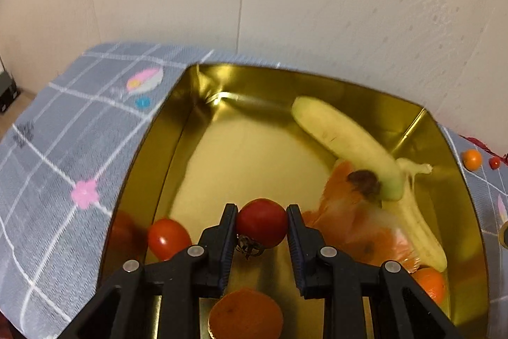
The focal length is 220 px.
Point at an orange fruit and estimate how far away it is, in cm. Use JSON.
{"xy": [246, 323], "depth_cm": 8.3}
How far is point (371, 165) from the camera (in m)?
0.151
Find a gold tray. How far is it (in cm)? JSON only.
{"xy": [434, 133], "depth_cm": 18.5}
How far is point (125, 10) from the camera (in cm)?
30.6
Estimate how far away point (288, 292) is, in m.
0.125
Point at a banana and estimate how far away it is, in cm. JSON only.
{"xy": [343, 140], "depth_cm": 17.2}
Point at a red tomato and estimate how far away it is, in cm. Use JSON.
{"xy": [261, 227], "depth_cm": 10.4}
